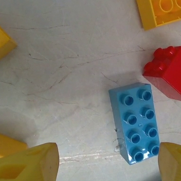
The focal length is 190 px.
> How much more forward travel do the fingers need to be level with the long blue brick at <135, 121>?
Approximately 2.0 inches.
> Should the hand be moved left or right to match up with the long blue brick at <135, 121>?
Right.
